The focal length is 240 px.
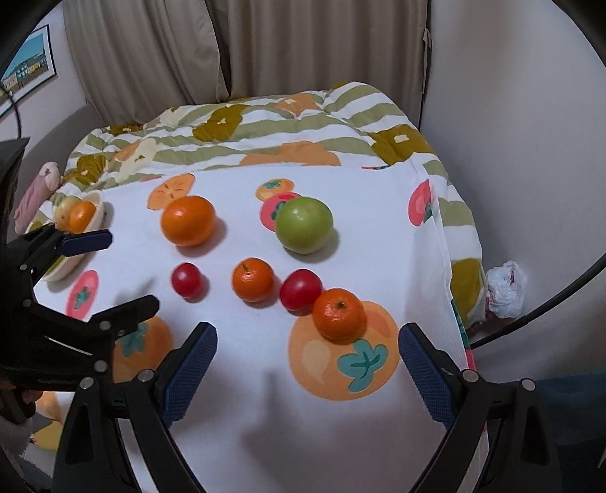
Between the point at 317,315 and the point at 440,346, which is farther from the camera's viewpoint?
the point at 317,315

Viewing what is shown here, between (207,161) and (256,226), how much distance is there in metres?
0.57

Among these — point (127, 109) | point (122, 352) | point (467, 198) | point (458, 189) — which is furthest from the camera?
point (127, 109)

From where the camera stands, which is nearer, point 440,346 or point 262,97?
point 440,346

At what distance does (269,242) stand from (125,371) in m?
0.20

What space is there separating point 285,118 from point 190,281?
76.2cm

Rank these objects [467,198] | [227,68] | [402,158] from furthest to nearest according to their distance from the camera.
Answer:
[227,68] → [467,198] → [402,158]

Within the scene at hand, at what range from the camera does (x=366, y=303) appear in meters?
0.19

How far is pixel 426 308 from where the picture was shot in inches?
5.56

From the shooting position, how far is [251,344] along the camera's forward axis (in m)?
0.17

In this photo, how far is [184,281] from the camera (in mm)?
189

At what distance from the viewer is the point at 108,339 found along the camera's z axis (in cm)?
8.9

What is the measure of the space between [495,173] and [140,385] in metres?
0.88

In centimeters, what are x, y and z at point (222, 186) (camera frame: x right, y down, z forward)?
(-10.9, -8.3, 30.5)

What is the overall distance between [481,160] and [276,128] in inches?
28.33

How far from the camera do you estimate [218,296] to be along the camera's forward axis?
0.20 meters

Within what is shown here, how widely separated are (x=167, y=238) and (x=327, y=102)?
980mm

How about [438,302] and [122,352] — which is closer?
[438,302]

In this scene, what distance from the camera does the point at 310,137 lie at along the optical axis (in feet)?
2.24

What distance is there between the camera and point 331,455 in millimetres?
117

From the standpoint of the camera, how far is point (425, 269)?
16.4 centimetres

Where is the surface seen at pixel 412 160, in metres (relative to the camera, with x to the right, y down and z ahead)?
(0.143, -0.115, 0.276)

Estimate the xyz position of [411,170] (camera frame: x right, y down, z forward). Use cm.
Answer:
(13.6, -9.8, 26.9)
